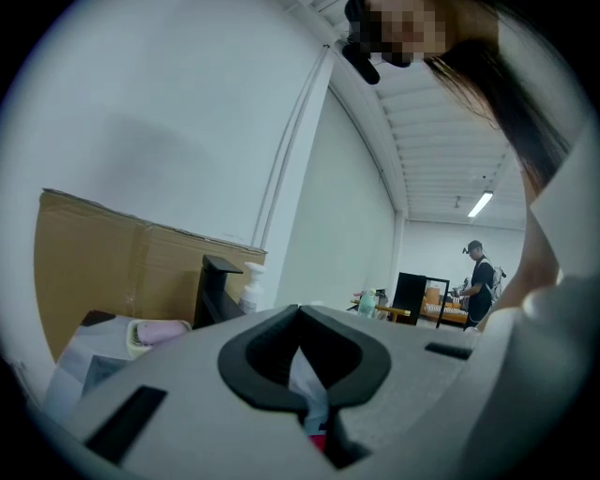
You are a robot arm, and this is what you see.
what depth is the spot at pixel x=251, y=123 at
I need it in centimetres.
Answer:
Approx. 37.5 centimetres.
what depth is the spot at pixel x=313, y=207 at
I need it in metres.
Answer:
Approx. 0.920 metres.
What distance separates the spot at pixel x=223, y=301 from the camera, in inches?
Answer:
Approx. 7.9 inches.
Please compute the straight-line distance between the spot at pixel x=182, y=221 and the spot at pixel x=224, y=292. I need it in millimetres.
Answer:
Approx. 204 millimetres.
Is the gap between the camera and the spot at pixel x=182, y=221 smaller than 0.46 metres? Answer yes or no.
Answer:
Yes.
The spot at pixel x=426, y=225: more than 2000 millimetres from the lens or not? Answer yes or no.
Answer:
Yes.
